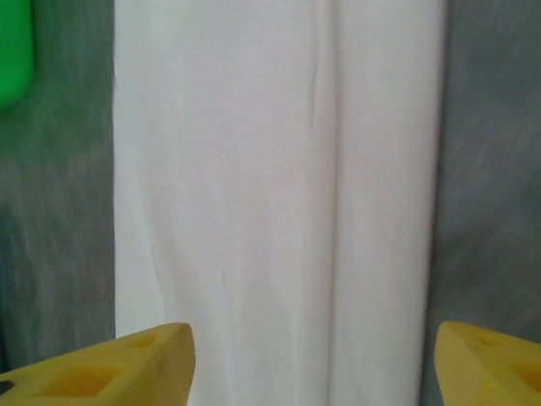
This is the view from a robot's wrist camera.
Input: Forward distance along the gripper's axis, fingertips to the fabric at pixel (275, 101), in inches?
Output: 5.1
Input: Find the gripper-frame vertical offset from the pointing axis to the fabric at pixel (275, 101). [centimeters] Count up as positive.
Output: 3.1
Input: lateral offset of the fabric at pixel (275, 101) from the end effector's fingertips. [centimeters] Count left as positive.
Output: 2.0
